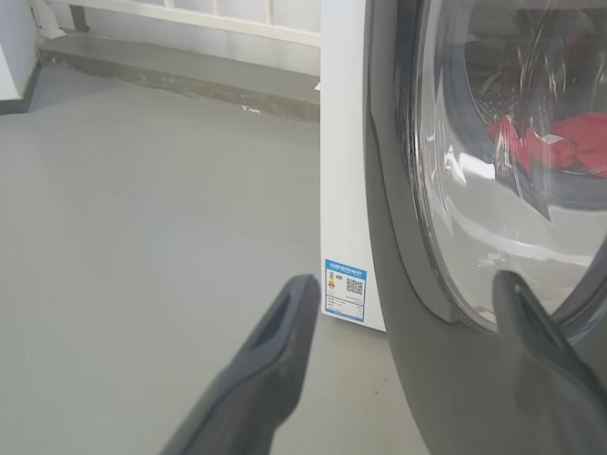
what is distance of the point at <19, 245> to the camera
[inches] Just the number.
38.4

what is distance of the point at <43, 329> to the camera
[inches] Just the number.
30.9

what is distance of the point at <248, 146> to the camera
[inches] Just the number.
52.2

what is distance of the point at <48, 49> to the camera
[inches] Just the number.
70.7

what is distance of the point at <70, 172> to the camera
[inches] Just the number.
48.3

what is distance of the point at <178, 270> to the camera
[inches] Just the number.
35.1

